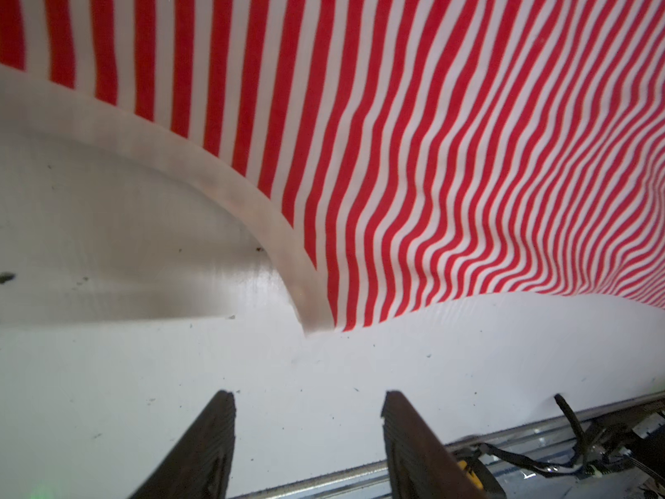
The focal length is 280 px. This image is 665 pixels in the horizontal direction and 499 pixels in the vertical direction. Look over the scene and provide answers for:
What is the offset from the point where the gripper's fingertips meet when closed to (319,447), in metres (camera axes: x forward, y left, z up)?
(0.098, 0.001, -0.076)

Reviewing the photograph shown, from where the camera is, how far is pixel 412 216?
0.128 metres

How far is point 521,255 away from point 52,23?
8.26 inches

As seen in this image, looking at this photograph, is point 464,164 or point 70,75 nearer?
point 70,75

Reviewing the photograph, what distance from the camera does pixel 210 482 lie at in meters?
0.075

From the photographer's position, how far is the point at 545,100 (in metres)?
0.127

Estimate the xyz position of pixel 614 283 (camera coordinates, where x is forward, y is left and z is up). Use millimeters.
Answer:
(214, -198, -23)

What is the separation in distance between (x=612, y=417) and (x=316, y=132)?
44.8 cm

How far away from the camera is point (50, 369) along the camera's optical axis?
0.346 feet

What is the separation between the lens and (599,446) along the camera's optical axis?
34.3 cm

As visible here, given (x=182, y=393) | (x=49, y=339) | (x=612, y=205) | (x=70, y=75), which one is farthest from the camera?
(x=612, y=205)

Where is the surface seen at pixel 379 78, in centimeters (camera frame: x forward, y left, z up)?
(10.1, -1.6, 5.7)

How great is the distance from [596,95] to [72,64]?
20.1cm

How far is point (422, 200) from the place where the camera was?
0.126 m

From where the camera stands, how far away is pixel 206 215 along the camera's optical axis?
0.102 m

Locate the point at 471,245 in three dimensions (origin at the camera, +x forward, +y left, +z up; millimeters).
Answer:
(146, -69, 2)

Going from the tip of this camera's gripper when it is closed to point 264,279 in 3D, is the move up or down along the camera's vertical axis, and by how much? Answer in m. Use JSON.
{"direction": "up", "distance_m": 0.038}

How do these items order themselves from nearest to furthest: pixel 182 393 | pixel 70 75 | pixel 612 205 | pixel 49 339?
pixel 70 75
pixel 49 339
pixel 182 393
pixel 612 205

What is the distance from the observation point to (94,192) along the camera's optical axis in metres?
0.086

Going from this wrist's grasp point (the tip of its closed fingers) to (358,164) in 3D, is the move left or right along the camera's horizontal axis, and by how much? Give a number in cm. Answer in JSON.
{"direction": "right", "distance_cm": 1.9}

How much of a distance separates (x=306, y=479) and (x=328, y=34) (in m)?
0.248

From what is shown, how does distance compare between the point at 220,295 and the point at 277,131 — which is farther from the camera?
the point at 220,295

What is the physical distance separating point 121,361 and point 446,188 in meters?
0.161

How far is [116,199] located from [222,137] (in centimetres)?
4.1

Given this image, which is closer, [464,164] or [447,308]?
[464,164]

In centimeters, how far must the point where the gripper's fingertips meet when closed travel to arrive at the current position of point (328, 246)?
5.9

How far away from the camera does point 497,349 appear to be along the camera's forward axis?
0.209 meters
